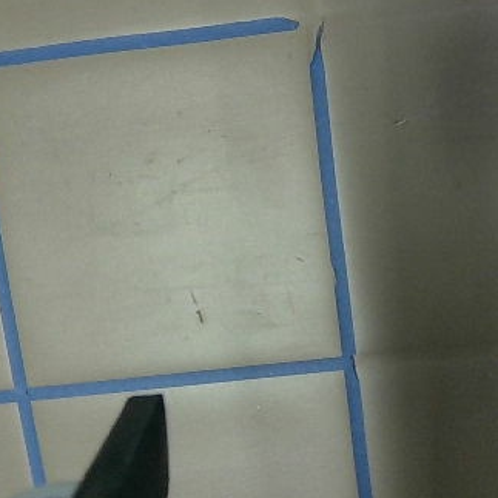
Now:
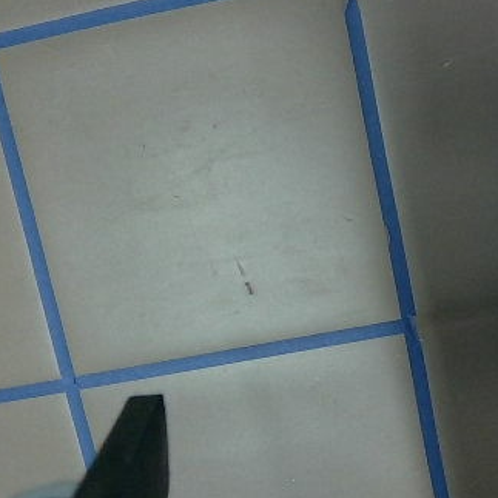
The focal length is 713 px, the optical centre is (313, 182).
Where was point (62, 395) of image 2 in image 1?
[14, 404]
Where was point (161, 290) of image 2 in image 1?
[115, 312]
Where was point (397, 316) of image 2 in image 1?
[337, 354]
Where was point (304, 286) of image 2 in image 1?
[252, 318]
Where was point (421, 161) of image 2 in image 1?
[371, 210]
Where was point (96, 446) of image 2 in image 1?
[41, 455]
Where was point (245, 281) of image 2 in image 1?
[197, 309]
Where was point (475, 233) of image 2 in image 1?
[417, 282]
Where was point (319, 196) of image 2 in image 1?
[273, 235]
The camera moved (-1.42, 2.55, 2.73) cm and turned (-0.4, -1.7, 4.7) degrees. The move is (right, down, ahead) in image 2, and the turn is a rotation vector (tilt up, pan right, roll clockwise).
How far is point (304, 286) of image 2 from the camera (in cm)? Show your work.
Match in image 1: (252, 318)
Lens distortion: small
With the camera's turn undone = (252, 318) rotated by (0.4, 1.7, -4.7) degrees = (284, 316)
Parallax in y = 316 - 286 = 30 px
Pixels from centre = 316 - 182 = 134 px
Depth = (focal length * move down - pixels from centre * move ahead) / parallax = (713 * 2.55 - 134 * 2.73) / 30 = (1818.15 - 365.82) / 30 = 1452.33 / 30 = 48.4 cm
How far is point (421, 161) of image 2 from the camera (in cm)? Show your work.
Match in image 1: (371, 210)
Lens distortion: small
With the camera's turn undone = (371, 210) rotated by (0.4, 1.7, -4.7) degrees = (394, 199)
Parallax in y = 199 - 161 = 38 px
Pixels from centre = 199 - 182 = 17 px
Depth = (focal length * move down - pixels from centre * move ahead) / parallax = (713 * 2.55 - 17 * 2.73) / 38 = (1818.15 - 46.41) / 38 = 1771.74 / 38 = 46.6 cm
